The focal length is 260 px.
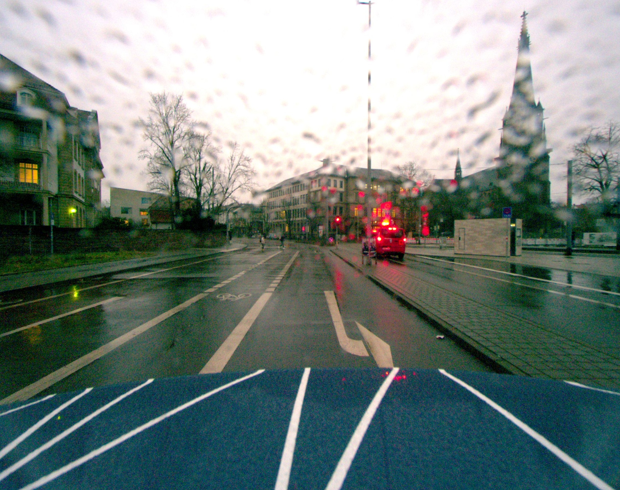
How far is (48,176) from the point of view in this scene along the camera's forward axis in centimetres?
2783

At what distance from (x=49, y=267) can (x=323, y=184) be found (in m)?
69.1

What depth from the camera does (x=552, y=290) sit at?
825 cm

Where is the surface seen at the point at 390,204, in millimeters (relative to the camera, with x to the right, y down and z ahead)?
(21943, -11112, 70571)

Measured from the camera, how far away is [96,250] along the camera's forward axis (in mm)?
23593

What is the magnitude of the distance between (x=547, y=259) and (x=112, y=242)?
117ft

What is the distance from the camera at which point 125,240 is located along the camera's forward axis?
25.3 meters

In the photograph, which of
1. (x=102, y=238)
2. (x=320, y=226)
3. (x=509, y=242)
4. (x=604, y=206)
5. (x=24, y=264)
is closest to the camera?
(x=24, y=264)

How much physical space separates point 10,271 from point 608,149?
232 feet

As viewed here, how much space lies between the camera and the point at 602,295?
7.61 metres

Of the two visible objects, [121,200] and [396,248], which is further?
[121,200]

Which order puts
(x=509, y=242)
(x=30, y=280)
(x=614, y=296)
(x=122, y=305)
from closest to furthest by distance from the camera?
(x=122, y=305) < (x=614, y=296) < (x=30, y=280) < (x=509, y=242)

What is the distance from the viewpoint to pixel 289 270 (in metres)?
12.9

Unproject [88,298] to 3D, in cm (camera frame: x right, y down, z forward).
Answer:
(-644, 155, 764)

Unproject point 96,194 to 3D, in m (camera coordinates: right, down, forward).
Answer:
(-38.52, -9.19, 46.66)

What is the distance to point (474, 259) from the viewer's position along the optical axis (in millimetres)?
20256

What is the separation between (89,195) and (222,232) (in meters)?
22.1

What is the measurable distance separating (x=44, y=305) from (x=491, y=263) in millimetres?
23777

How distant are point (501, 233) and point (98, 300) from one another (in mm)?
22781

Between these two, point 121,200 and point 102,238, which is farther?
point 121,200

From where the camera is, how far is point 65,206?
1212 inches

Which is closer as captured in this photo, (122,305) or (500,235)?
(122,305)

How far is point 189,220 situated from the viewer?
102ft
